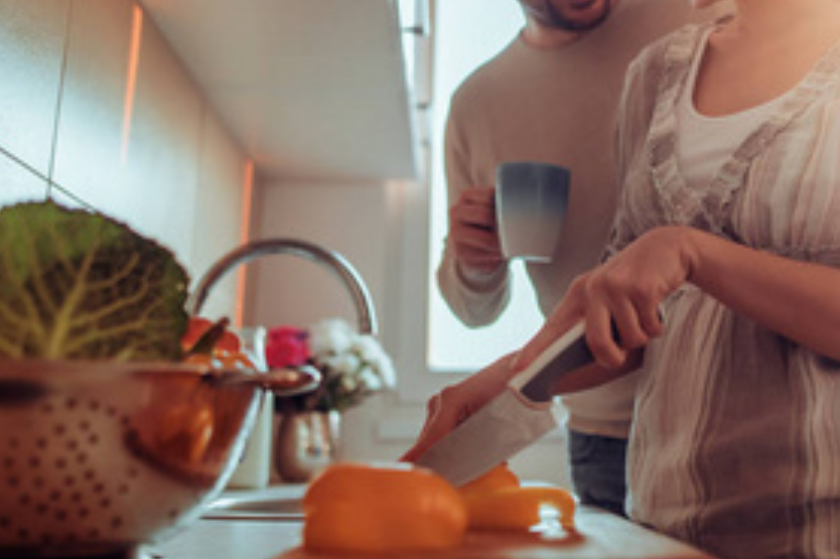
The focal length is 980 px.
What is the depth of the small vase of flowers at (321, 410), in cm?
173.8
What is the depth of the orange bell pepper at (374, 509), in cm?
45.6
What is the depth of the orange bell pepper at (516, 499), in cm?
57.9
